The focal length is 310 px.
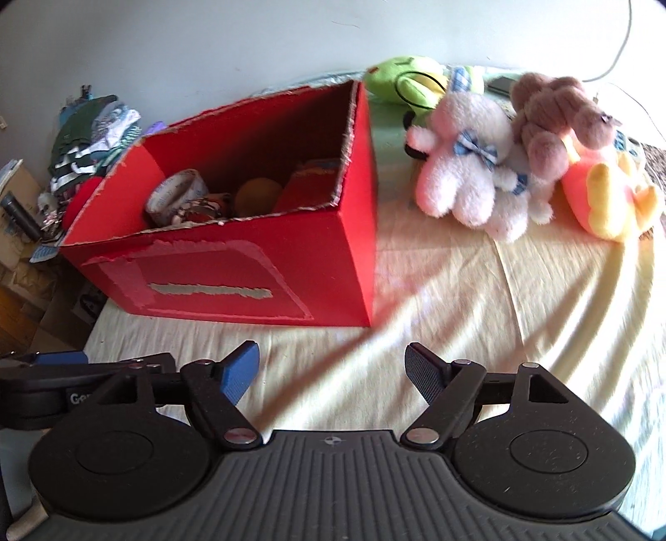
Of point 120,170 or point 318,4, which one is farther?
point 318,4

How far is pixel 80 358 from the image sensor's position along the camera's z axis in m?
0.171

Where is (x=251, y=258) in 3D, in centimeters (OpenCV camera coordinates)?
(-5.2, -0.7, 19.0)

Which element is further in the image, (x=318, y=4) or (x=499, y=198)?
(x=318, y=4)

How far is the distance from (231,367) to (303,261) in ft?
0.321

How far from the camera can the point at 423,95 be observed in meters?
0.357

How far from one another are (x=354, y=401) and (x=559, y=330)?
178 mm

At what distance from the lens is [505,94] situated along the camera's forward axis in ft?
1.441

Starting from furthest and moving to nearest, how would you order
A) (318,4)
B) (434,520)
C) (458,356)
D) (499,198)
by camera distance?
(318,4), (499,198), (458,356), (434,520)

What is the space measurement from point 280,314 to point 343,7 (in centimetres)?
62.8

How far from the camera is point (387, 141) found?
40.7 cm

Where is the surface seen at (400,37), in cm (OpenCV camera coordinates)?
(13.9, -49.3, 51.2)

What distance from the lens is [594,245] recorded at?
237 mm

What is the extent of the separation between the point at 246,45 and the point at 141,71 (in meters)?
0.351

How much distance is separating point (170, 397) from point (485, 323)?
227mm

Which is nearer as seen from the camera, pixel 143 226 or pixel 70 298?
pixel 143 226

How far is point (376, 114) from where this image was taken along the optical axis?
1.518 ft

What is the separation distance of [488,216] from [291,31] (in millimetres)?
611

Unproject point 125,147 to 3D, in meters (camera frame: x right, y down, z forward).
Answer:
(-0.557, -0.323, 0.639)

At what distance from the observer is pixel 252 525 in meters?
0.033

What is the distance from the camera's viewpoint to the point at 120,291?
265 mm

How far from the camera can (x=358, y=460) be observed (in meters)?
0.050

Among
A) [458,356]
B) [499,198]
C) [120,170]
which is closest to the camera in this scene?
[458,356]
